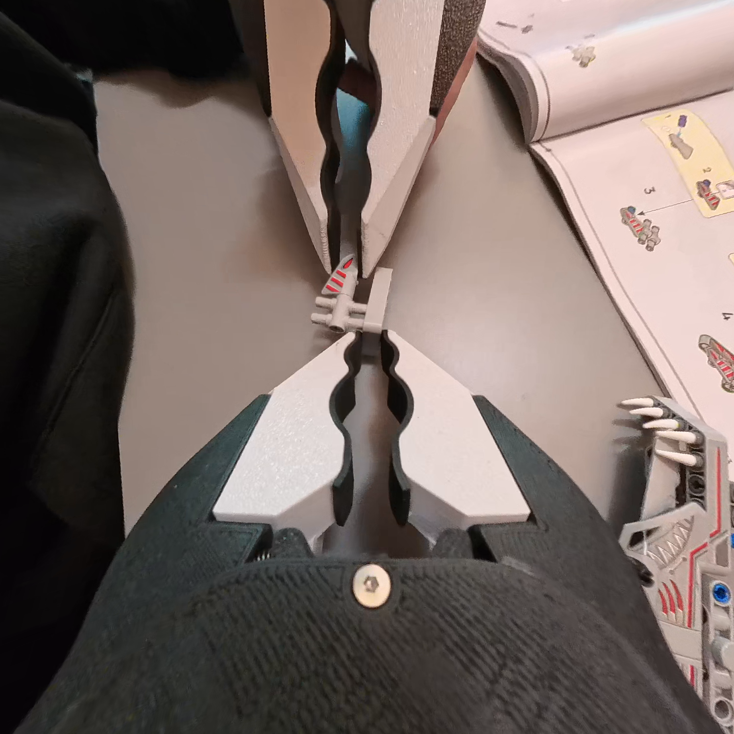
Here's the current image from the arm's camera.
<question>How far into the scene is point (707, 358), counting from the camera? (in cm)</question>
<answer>Roughly 14.4 centimetres</answer>
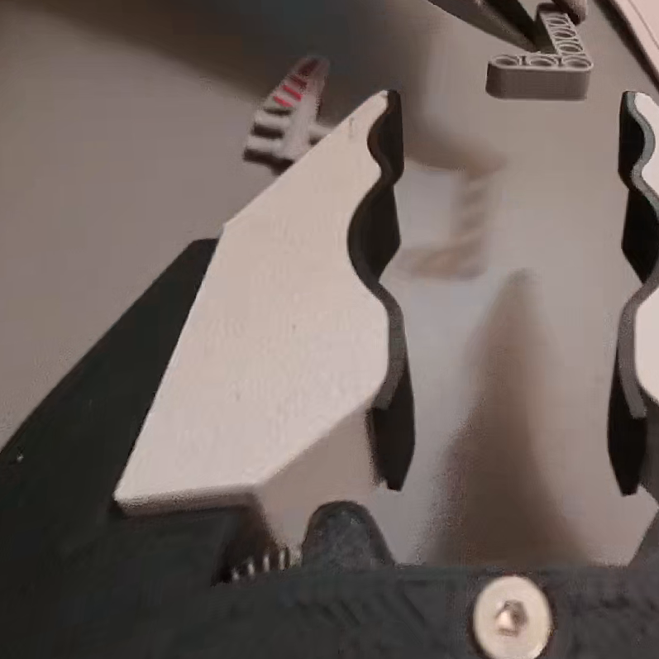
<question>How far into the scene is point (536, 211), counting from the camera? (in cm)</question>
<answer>Roughly 18.9 centimetres</answer>
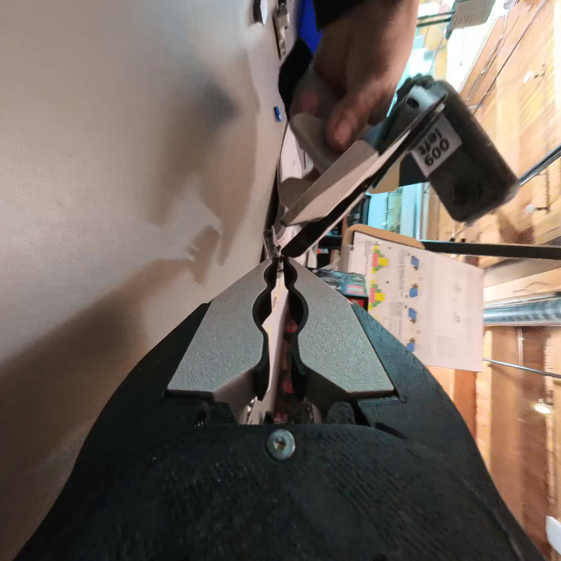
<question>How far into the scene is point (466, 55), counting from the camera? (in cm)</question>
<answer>Roughly 441.0 centimetres</answer>
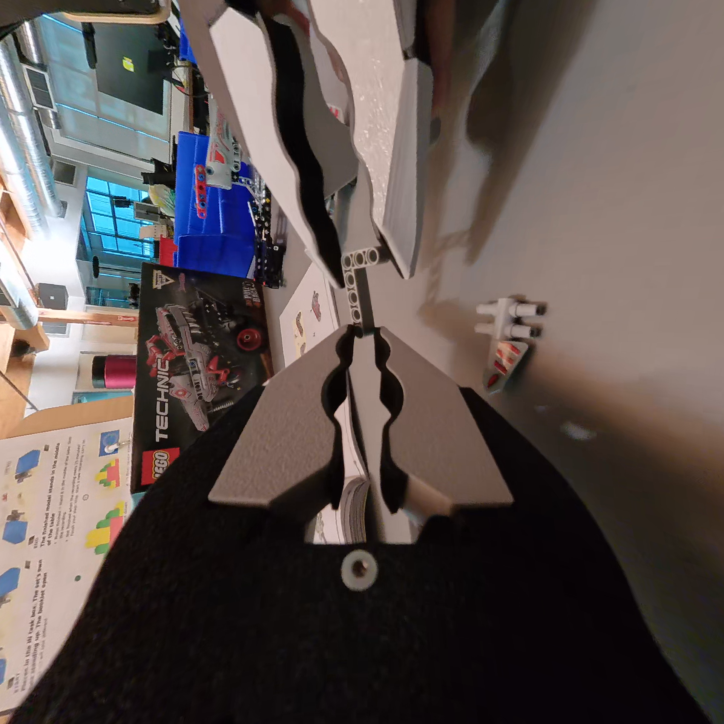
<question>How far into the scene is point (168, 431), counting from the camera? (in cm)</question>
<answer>Roughly 30.0 centimetres</answer>
